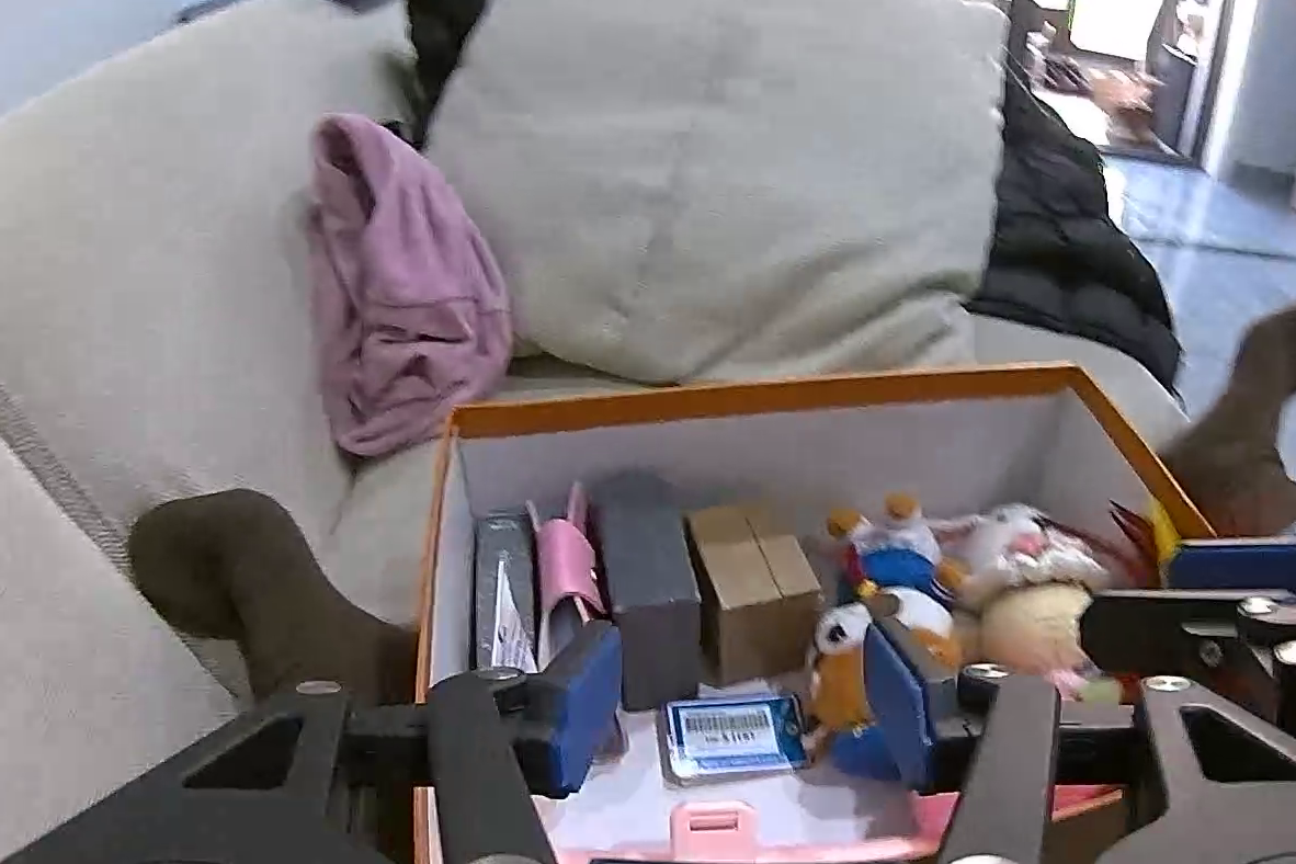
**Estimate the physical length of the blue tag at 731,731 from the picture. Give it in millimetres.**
Maybe 57 mm.

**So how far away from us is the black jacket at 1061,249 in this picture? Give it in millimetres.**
Close to 631 mm.

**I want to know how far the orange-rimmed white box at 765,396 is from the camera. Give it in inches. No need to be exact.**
13 in from the camera.

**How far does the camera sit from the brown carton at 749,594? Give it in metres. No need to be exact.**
Approximately 0.31 m.

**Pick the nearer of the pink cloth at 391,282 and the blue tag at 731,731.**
The blue tag, it seems.

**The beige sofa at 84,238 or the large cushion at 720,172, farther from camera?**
The large cushion is deeper.

